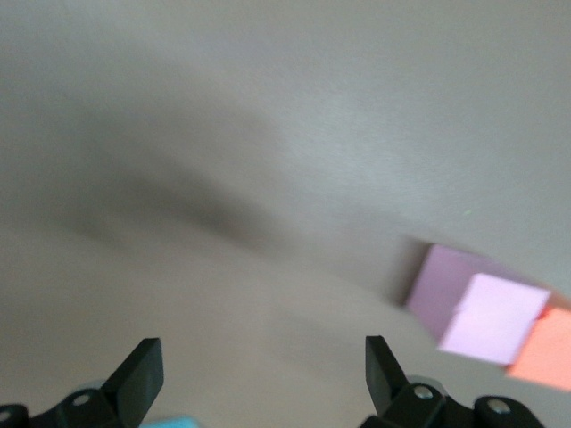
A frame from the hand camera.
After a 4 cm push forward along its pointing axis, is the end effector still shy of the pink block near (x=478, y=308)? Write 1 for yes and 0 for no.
1
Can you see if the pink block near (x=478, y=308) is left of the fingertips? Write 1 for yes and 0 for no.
0
